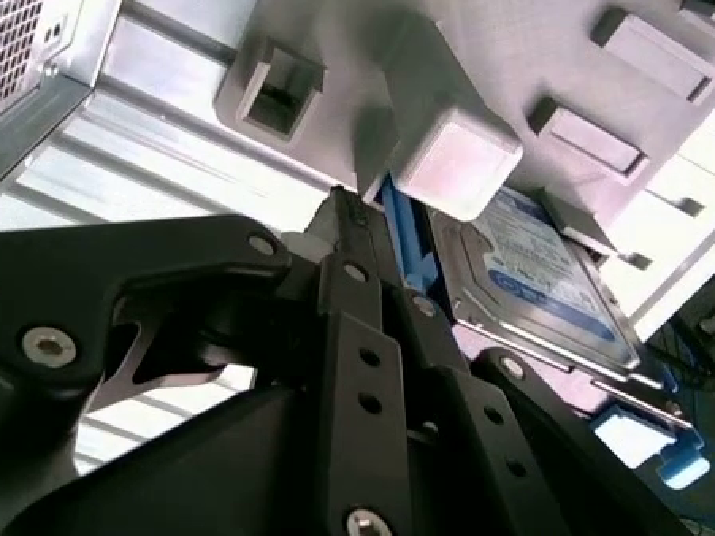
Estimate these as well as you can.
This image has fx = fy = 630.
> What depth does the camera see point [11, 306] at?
2.9 inches.
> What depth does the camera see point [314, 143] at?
12.6 inches.
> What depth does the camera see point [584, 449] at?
4.2 inches.
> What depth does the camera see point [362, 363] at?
3.6 inches.
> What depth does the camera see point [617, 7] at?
11.5 inches.
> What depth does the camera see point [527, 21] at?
11.5 inches.
